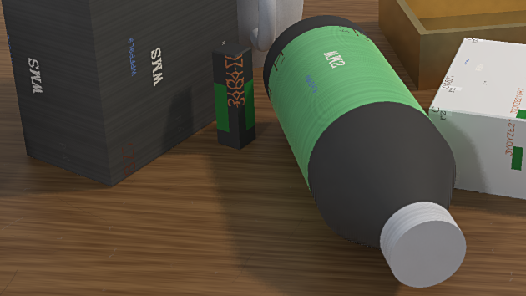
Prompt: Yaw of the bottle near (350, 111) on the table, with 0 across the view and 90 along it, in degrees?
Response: 79

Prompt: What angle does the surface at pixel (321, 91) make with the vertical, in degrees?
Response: 55

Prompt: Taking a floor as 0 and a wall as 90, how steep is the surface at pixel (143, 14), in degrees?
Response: 90

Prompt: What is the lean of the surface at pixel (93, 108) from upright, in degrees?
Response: 0

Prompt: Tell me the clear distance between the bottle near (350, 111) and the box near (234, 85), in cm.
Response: 0.7

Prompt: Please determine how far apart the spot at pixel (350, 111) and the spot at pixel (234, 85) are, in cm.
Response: 9.3

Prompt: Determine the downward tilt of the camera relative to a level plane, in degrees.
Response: 29

